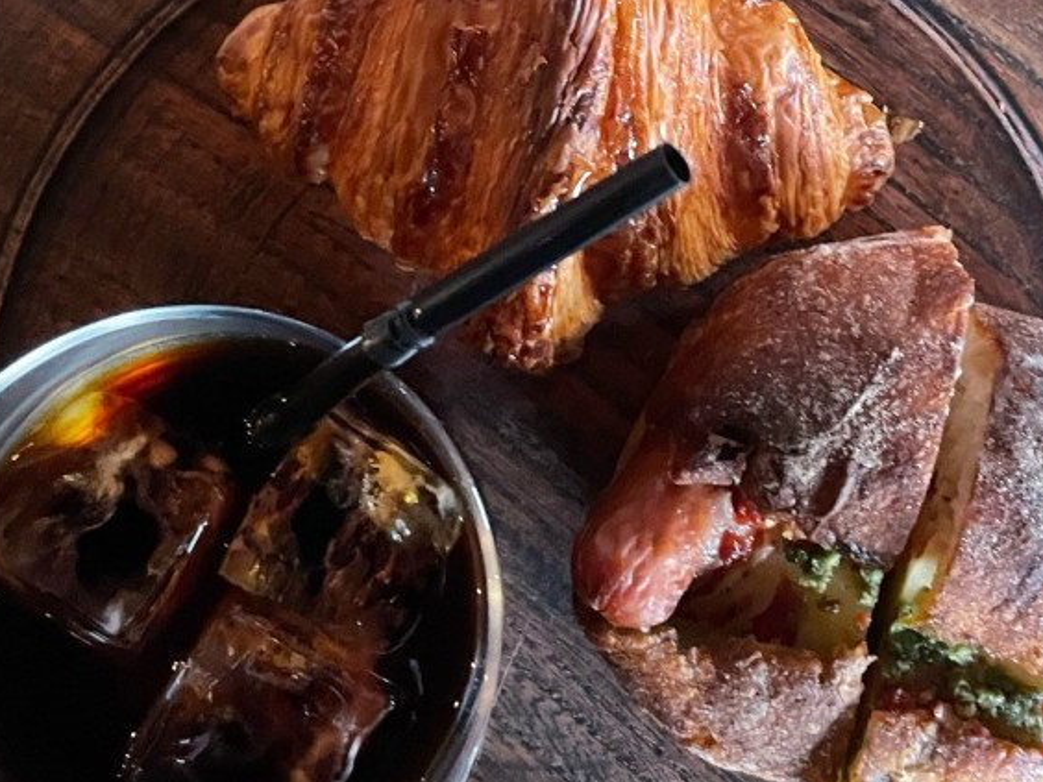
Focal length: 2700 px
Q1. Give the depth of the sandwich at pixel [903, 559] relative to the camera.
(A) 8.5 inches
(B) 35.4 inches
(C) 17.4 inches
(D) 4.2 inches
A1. C

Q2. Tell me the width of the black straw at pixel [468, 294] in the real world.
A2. 0.3 inches

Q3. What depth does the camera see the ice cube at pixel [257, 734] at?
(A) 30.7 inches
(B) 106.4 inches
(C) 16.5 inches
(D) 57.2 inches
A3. C

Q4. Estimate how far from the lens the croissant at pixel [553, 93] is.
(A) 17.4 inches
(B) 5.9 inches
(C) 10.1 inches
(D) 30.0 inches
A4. A

